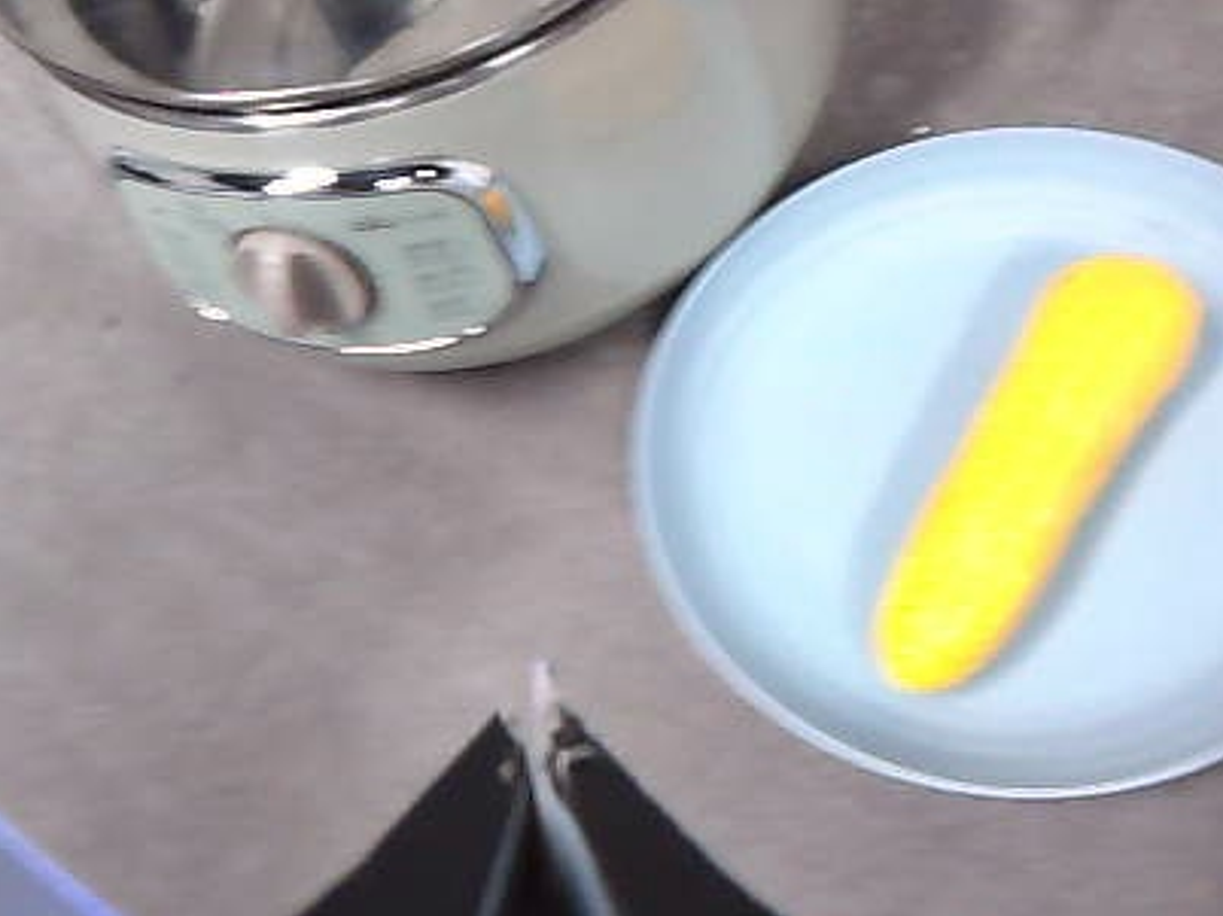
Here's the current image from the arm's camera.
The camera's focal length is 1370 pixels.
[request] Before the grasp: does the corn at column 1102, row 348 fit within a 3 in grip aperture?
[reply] Yes.
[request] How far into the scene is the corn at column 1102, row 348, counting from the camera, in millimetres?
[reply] Roughly 358 mm.
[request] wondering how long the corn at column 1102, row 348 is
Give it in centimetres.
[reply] My estimate is 13.2 cm.
